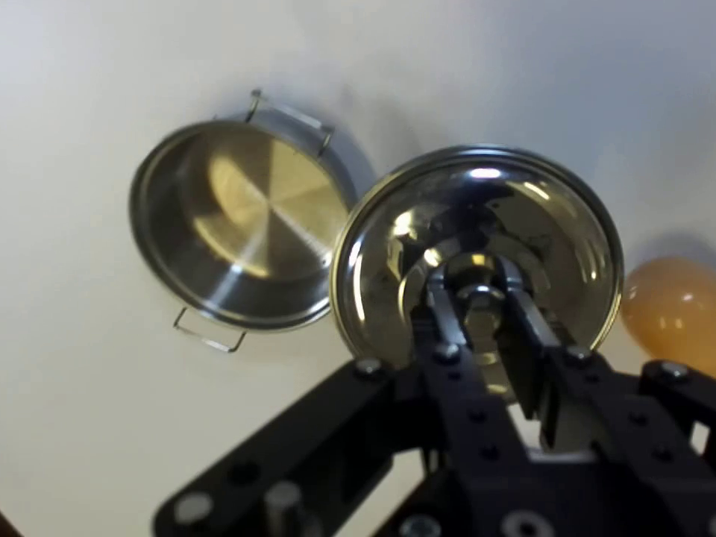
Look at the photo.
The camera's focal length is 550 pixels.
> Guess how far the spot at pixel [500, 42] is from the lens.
20.8 centimeters
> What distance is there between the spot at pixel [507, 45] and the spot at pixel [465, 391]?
15.3 centimeters
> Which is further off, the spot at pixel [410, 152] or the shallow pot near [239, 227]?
The shallow pot near [239, 227]
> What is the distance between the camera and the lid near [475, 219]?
18.2 centimeters
